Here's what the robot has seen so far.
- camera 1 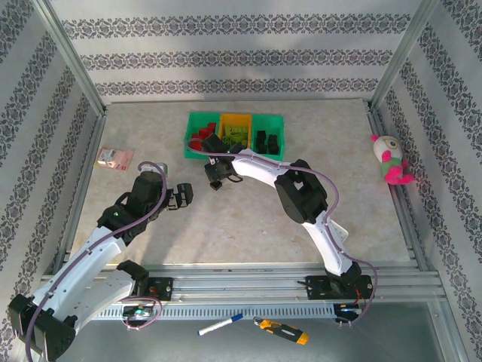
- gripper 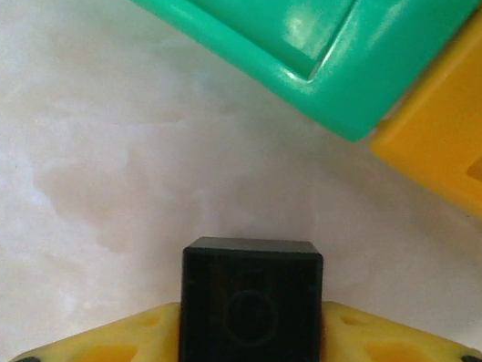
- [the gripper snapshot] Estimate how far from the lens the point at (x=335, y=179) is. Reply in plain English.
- From where the picture was taken, the point at (x=335, y=179) is about 10.3 cm away.
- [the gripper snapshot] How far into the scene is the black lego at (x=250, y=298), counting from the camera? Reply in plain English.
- In camera coordinates, the black lego at (x=250, y=298) has a depth of 8.1 cm.
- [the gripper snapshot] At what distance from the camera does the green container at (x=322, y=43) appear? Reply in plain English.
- The green container at (x=322, y=43) has a depth from the camera of 6.2 cm.
